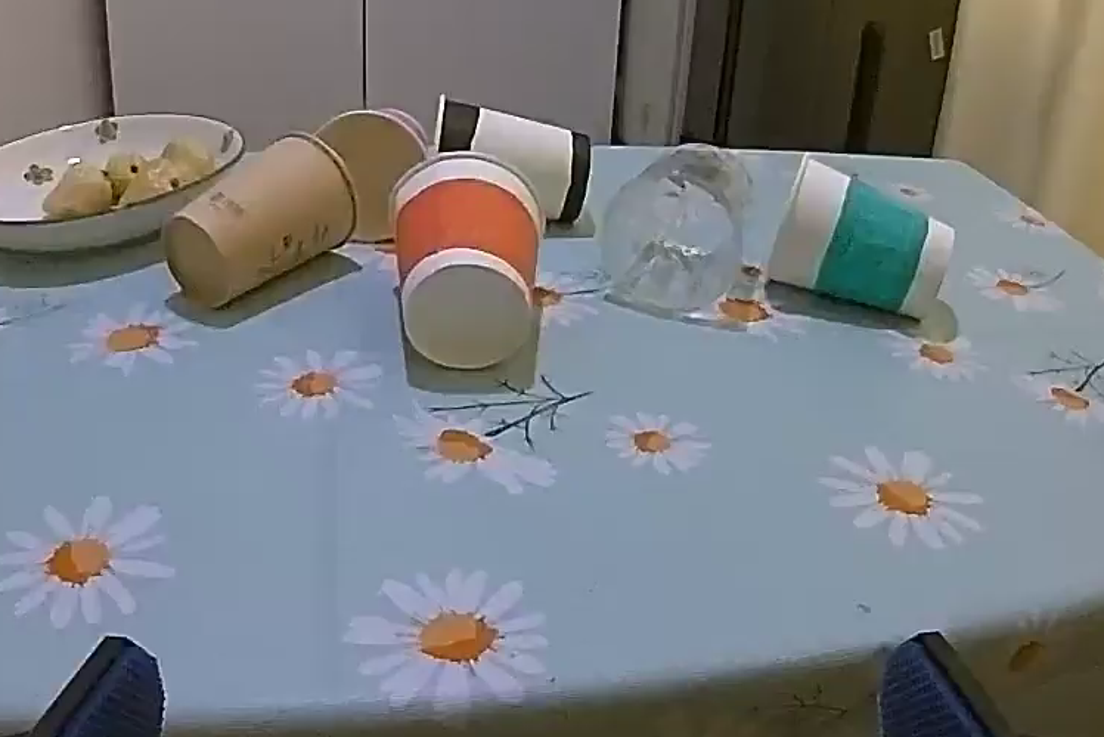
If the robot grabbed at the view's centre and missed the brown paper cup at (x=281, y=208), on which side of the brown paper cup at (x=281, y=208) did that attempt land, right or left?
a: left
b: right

b

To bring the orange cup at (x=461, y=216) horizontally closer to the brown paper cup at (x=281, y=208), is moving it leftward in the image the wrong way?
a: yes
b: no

b

